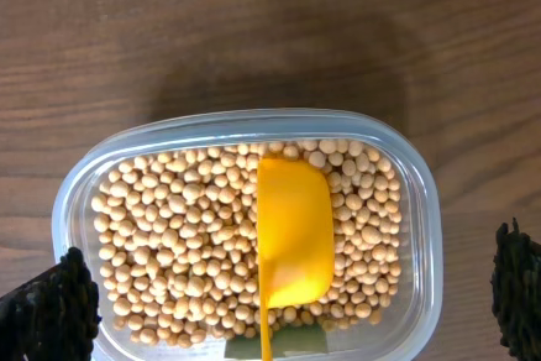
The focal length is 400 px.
Euclidean distance, fingertips → the beige beans seen at (x=187, y=239)? In mm, please. Digits only.
96
what's the side-to-side gap from the fingers to the yellow scoop seen at (x=295, y=230)
In mm, please. Digits only. Count left as positive.
-6
